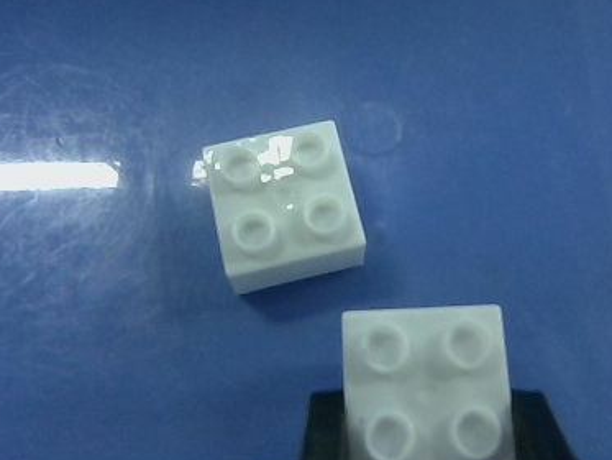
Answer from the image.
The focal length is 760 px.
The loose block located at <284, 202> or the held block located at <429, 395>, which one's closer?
the held block
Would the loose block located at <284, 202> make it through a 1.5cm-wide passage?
no
